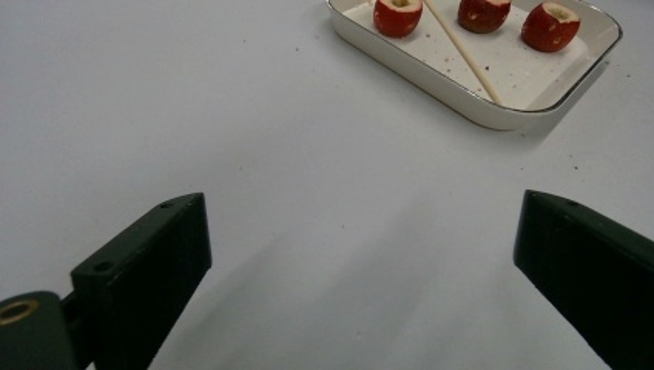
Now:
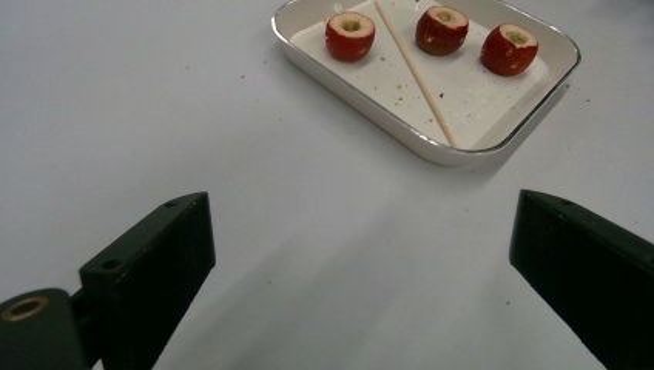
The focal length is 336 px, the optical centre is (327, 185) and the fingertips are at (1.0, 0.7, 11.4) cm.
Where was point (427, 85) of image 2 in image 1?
[473, 59]
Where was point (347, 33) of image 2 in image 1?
[397, 8]
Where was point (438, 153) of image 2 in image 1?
[492, 113]
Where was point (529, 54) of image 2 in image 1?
[572, 29]
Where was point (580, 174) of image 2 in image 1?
[626, 141]
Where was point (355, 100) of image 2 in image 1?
[408, 69]
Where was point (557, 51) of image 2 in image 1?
[597, 29]
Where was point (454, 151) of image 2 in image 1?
[508, 111]
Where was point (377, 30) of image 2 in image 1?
[423, 7]
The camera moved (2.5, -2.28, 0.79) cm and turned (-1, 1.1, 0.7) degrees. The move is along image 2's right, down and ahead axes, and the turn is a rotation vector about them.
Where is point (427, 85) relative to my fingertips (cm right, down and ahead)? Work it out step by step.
Match in image 1: (473, 59)
Lens distortion: small
Without the rotation = (473, 59) rotated by (1, -1.1, -0.7) degrees = (465, 52)
Shift in x = 465 − 427 = 38 px
Pixels from centre = 465 − 327 = 138 px
Depth = (focal length × move right − pixels from centre × move ahead) / shift = (336 × 2.5 − 138 × 0.79) / 38 = (840 − 109.02) / 38 = 730.98 / 38 = 19.2 cm
Right of the camera = (x − centre x) × depth / focal length = (427 − 327) × 19.2 / 336 = 5.7 cm
Down from the camera = (y − centre y) × depth / focal length = (85 − 185) × 19.2 / 336 = -5.7 cm
From the fingertips = (right, down, depth) − fingertips = (5.7, -5.7, 19.2) − (1.0, 0.7, 11.4) = (4.7, -6.4, 7.8) cm
Between the fingers? no
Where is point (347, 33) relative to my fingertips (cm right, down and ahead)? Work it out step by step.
Match in image 1: (397, 8)
Lens distortion: small
Without the rotation = (397, 8) rotated by (1, -1.1, -0.7) degrees = (389, 0)
Shift in x = 389 − 347 = 42 px
Pixels from centre = 389 − 327 = 62 px
Depth = (focal length × move right − pixels from centre × move ahead) / shift = (336 × 2.5 − 62 × 0.79) / 42 = (840 − 48.98) / 42 = 791.02 / 42 = 18.8 cm
Right of the camera = (x − centre x) × depth / focal length = (347 − 327) × 18.8 / 336 = 1.1 cm
Down from the camera = (y − centre y) × depth / focal length = (33 − 185) × 18.8 / 336 = -8.5 cm
From the fingertips = (right, down, depth) − fingertips = (1.1, -8.5, 18.8) − (1.0, 0.7, 11.4) = (0.1, -9.2, 7.4) cm
Between the fingers? no
